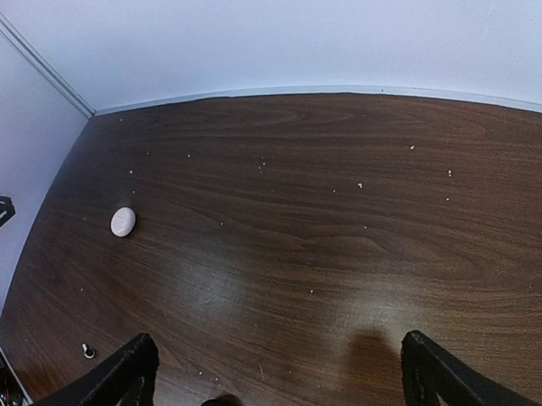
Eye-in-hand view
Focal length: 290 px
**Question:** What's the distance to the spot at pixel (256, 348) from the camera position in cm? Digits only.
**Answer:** 28.2

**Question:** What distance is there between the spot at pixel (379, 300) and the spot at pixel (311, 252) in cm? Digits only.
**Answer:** 9.3

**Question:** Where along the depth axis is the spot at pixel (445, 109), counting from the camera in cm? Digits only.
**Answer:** 34.2

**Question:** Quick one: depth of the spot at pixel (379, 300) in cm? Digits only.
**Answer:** 26.6

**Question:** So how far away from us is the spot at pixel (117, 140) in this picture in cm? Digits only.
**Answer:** 57.6

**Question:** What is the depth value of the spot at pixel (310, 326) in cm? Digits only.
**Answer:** 27.7

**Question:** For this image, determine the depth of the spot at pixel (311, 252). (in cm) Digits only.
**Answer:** 31.6

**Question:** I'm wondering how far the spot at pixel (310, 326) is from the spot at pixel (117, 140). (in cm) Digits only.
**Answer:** 56.4

